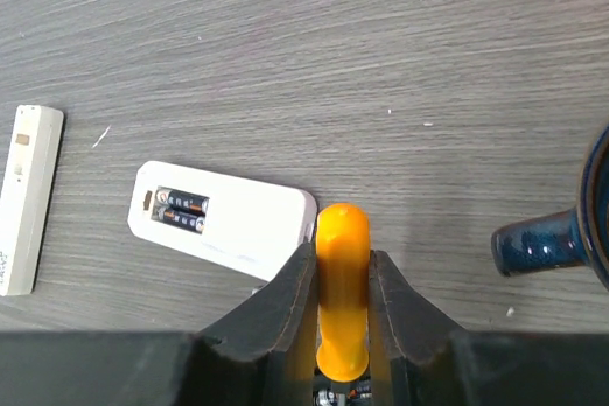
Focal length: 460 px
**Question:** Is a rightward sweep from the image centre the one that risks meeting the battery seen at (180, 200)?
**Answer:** no

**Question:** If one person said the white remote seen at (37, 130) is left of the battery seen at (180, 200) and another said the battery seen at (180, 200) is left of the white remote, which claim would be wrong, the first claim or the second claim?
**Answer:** the second claim

